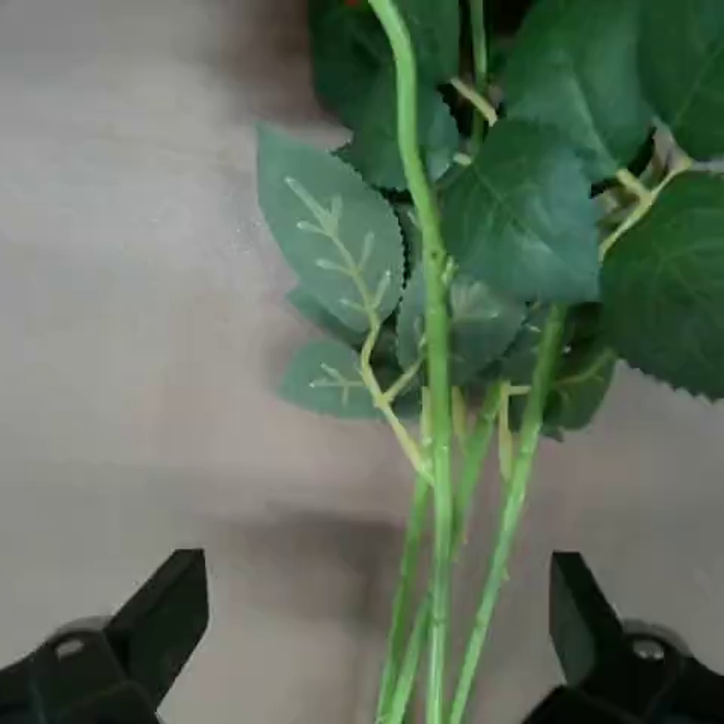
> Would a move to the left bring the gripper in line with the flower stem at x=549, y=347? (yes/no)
no
